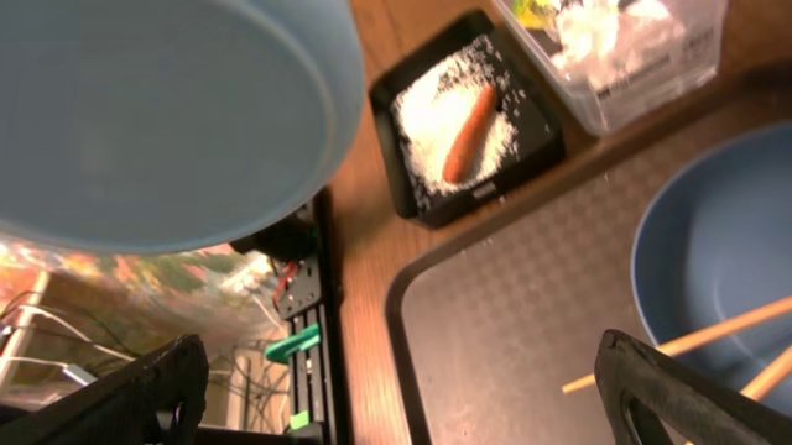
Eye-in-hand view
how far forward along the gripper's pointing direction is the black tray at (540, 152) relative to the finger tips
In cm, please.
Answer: Approx. 29.0 cm.
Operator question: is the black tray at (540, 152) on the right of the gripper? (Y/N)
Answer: Y.
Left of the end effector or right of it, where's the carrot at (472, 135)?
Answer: I'd say right.
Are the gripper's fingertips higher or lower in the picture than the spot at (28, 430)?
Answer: The gripper's fingertips are higher in the picture.
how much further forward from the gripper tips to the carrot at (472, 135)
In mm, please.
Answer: About 369 mm along the axis.
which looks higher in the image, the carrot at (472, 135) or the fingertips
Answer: In the image, the carrot at (472, 135) appears higher than the fingertips.
